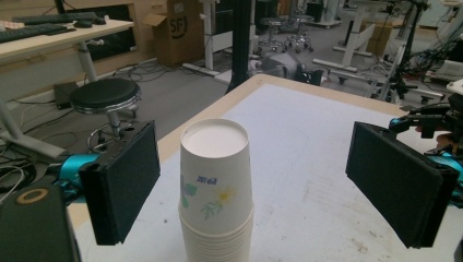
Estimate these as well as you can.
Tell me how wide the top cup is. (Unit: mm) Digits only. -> 54
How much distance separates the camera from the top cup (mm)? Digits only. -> 174
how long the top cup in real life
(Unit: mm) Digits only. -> 96
